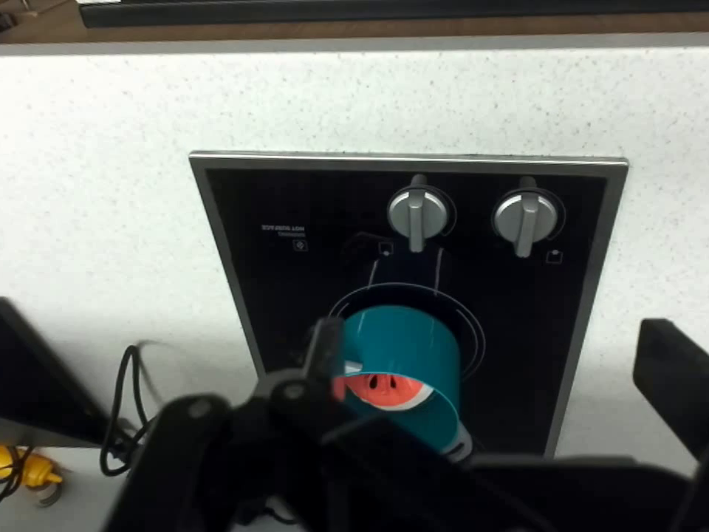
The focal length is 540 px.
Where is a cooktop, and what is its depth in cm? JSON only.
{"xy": [458, 237], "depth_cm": 40.0}
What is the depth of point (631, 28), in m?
0.366
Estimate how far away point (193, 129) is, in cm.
38.0
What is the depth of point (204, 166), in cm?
39.2
